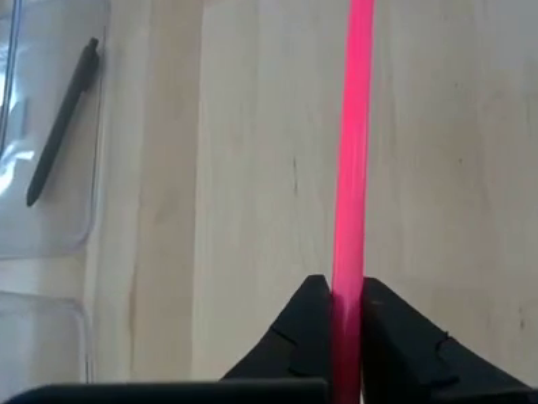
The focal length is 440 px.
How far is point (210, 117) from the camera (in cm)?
32.0
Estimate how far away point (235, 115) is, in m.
0.314
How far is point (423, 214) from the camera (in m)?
0.261
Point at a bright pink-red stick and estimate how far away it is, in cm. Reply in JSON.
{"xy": [347, 278], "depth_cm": 9.5}
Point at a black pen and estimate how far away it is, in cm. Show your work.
Location: (88, 61)
Edge pixels: (31, 205), (97, 40)
Apparent size = √((97 - 31)² + (205 - 40)²) = 178 px
Physical size ≈ 14.7 cm
Depth = focal length · physical size / apparent size = 440 · 14.7 / 178 = 36.3 cm
